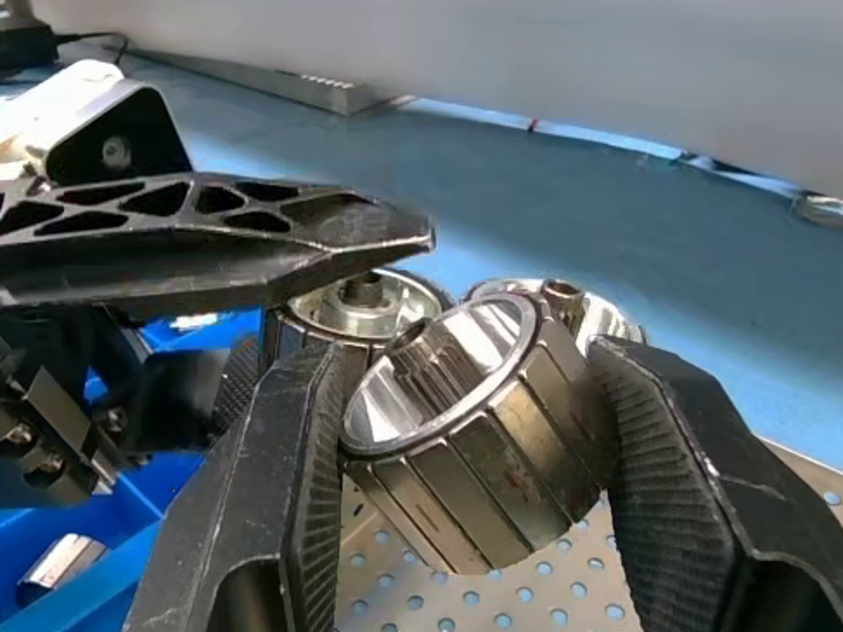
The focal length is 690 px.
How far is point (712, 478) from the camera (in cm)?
6.6
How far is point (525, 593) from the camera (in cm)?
25.2
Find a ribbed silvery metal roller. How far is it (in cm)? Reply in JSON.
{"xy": [478, 437], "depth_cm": 8.6}
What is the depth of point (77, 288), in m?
0.116
